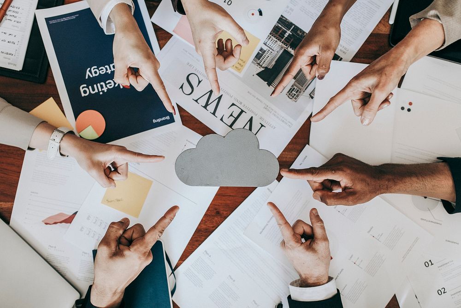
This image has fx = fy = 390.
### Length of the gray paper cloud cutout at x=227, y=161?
Roughly 18.0 centimeters

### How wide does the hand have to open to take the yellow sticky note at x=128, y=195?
Roughly 7.1 centimeters

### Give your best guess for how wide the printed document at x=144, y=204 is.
Roughly 19.9 centimeters

